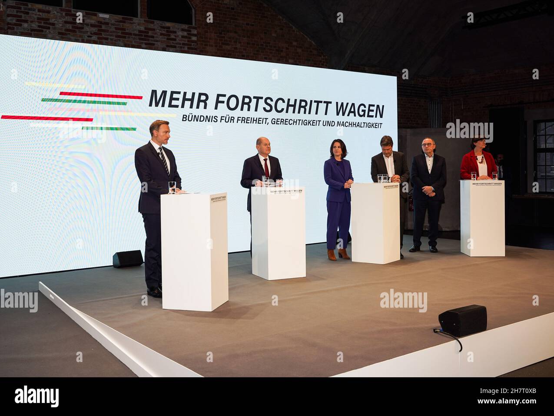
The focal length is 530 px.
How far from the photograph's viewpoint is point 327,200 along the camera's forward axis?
20.8 feet

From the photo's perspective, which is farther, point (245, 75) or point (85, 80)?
point (245, 75)

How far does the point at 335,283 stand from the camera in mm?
4963

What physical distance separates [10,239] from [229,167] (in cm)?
280

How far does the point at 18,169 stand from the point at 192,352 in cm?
371

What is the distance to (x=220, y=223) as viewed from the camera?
4280 millimetres

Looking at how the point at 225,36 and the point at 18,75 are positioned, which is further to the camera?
the point at 225,36

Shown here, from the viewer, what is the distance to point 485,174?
6.49 m

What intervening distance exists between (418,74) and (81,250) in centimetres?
845

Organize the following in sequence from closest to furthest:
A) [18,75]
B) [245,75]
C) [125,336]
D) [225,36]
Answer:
[125,336] < [18,75] < [245,75] < [225,36]

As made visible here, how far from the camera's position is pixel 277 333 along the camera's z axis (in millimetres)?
3465

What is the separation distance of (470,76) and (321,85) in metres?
5.33

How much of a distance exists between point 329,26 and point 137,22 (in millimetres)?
3447

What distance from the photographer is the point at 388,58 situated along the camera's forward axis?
1078cm

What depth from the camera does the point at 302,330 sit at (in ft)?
11.6

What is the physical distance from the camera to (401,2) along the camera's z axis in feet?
31.0

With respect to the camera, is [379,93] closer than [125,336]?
No

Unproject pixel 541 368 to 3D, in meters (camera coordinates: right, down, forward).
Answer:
(1.63, 0.99, 3.25)

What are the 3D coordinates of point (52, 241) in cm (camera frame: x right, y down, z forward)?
(-254, 38, 595)

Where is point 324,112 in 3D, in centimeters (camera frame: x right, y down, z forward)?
(71, -143, 797)

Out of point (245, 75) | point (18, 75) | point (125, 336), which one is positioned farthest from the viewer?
point (245, 75)

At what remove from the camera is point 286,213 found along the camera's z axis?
521 cm

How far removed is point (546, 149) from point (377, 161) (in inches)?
258
